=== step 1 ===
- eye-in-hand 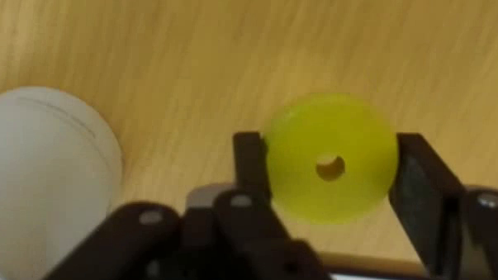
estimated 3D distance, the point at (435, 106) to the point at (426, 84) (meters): 0.01
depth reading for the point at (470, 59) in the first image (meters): 0.20
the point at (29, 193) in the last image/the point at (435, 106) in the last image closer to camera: point at (29, 193) in the last image
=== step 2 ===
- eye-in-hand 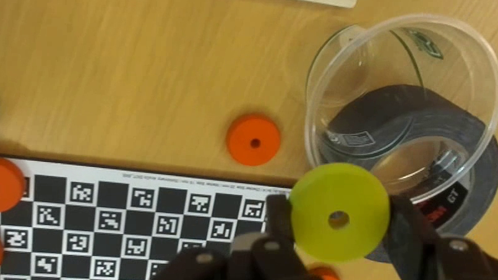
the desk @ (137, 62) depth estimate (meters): 0.29
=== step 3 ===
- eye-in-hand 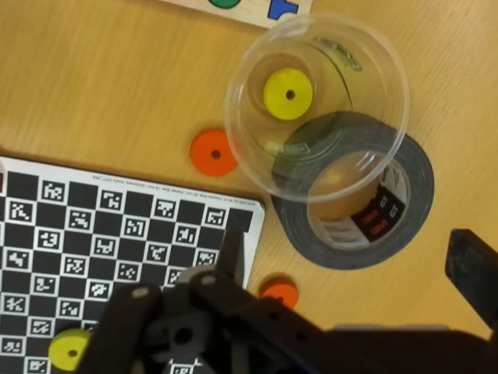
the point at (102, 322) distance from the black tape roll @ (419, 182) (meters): 0.24
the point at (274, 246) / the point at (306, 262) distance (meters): 0.04
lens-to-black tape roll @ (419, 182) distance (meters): 0.28
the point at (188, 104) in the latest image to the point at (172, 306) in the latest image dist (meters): 0.20
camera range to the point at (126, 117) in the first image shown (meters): 0.22
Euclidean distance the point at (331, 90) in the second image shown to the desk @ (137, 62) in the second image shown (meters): 0.13
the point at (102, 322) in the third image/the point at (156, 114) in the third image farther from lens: point at (156, 114) in the third image
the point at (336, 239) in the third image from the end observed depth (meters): 0.23
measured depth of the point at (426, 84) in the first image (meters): 0.21
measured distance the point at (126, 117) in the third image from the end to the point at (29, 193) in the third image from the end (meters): 0.07
